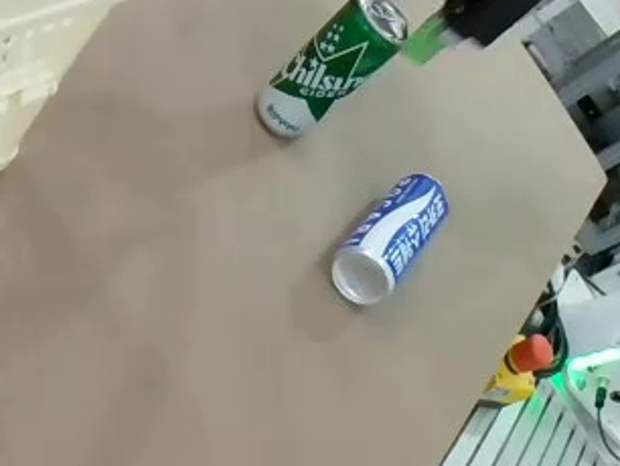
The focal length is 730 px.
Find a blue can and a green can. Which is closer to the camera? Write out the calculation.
Blue can: at (369, 266), depth ≈ 54.2 cm
Green can: at (363, 35), depth ≈ 46.6 cm
Comparison: 46.6 < 54.2
Closer to the camera: green can
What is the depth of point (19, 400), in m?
0.350
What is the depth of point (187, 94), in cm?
50.2
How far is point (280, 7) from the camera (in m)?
0.611
